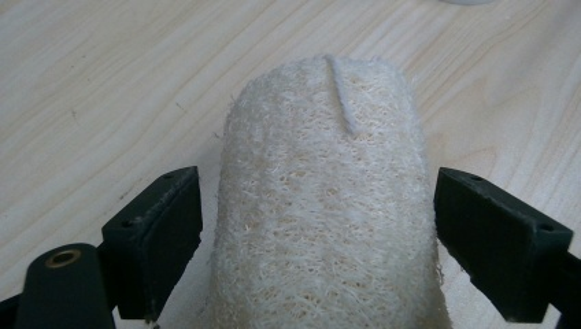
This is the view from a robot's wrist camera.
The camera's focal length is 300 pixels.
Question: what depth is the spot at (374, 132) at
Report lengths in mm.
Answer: 74

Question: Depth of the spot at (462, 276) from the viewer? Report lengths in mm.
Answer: 115

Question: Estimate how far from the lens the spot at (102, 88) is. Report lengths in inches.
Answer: 5.9

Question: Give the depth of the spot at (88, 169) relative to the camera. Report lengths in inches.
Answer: 5.4

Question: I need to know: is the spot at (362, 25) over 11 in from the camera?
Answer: no

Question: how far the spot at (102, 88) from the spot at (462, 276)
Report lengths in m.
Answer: 0.186

